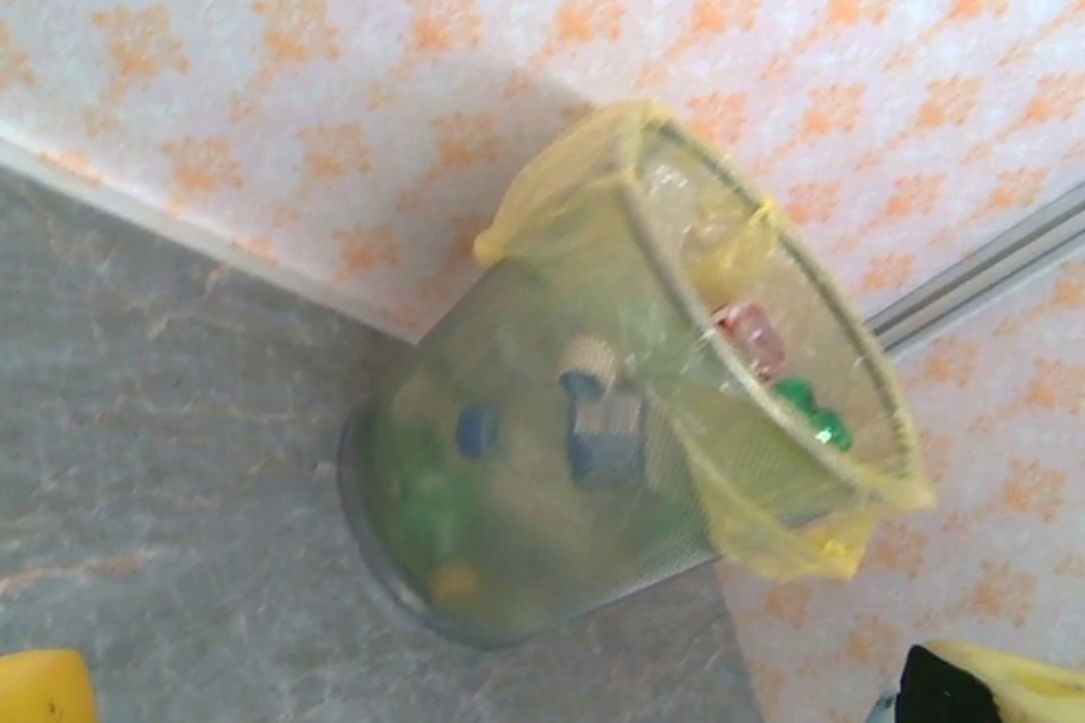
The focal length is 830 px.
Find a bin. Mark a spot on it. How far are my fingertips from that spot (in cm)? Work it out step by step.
Where the fingertips would meet: at (490, 688), depth ≈ 9.4 cm
Bin: at (554, 445), depth ≈ 43.4 cm
Forward = object depth − fingertip depth = 43.4 − 9.4 = 34.0 cm
Right of the fingertips ≈ 3.8 cm
Down from the fingertips ≈ -0.2 cm
Distance = √(forward² + right² + down²) = √(34.0² + 3.8² + (-0.2)²) = 34.2 cm
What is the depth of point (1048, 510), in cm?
69.2
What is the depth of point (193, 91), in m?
0.54
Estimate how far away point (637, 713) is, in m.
0.63
